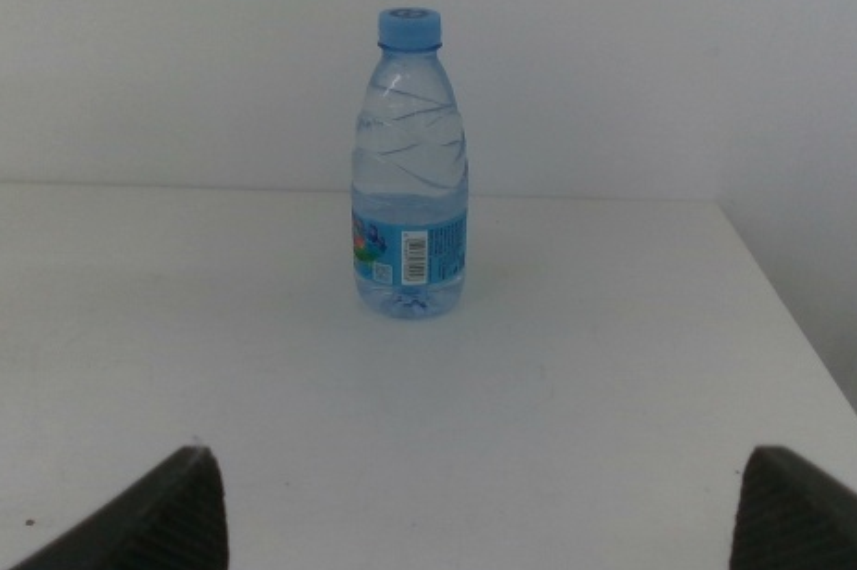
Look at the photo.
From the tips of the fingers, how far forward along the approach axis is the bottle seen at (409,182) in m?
0.335 m.
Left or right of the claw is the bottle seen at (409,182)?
Left.
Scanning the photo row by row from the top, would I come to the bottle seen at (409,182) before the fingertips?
Yes.
